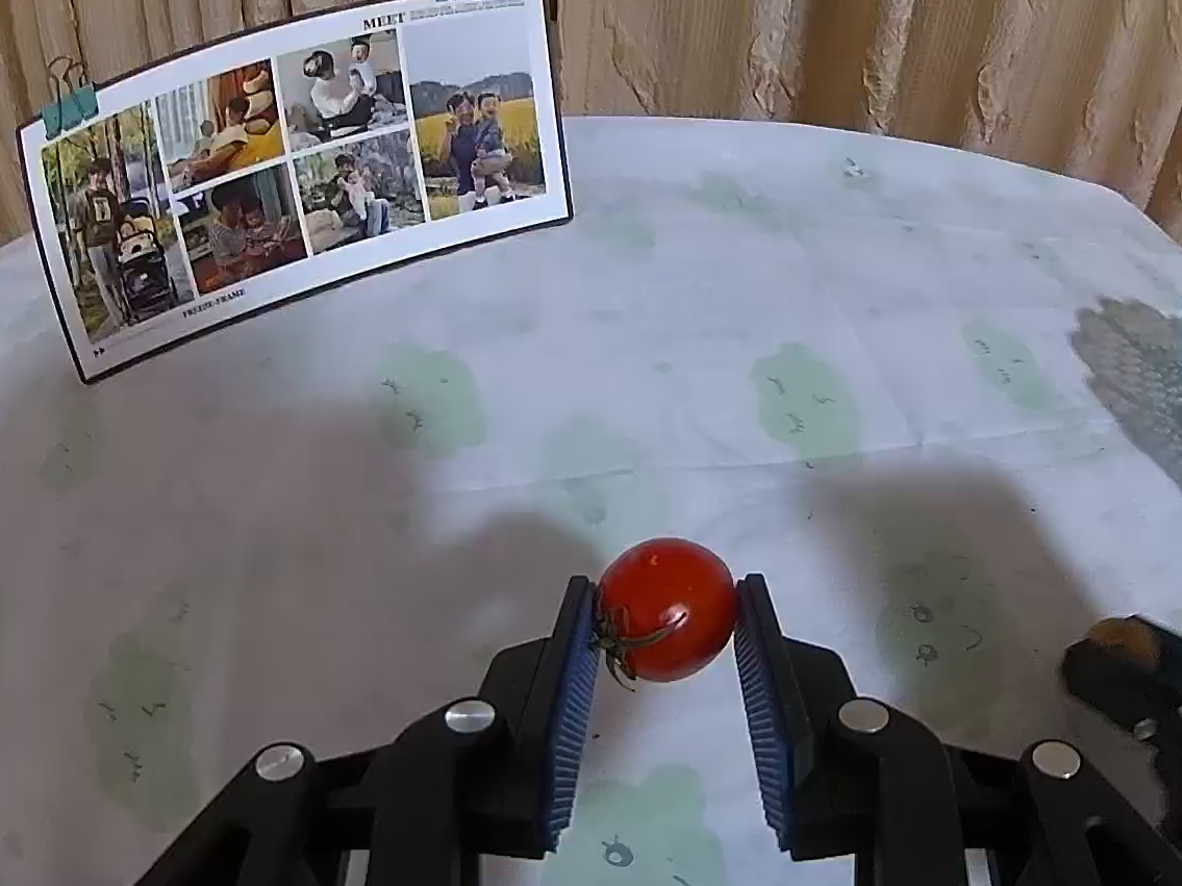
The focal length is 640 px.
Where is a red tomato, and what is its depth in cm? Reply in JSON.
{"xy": [665, 606], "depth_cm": 10.7}
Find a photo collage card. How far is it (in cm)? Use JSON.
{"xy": [299, 182], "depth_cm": 26.2}
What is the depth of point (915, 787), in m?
0.06
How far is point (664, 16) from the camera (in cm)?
55.6
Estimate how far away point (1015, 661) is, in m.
0.18
